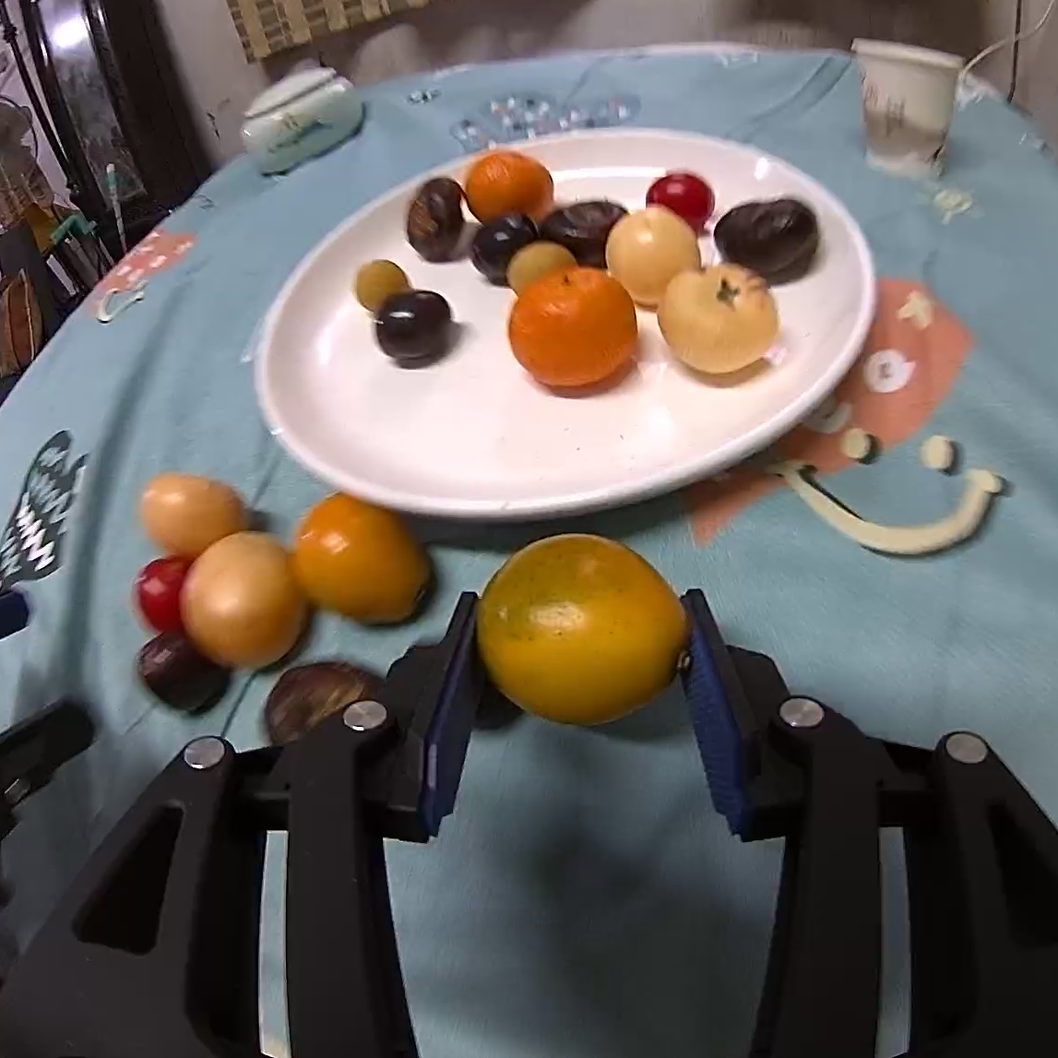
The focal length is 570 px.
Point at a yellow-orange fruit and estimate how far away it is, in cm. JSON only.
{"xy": [582, 629], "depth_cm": 9.7}
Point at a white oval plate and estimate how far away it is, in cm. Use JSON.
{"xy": [428, 433], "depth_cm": 20.2}
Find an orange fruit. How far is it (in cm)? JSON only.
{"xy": [359, 558], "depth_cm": 14.8}
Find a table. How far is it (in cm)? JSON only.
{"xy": [1009, 646], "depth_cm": 12.1}
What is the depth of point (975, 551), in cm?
13.9
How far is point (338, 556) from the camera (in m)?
0.148
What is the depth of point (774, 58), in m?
0.433
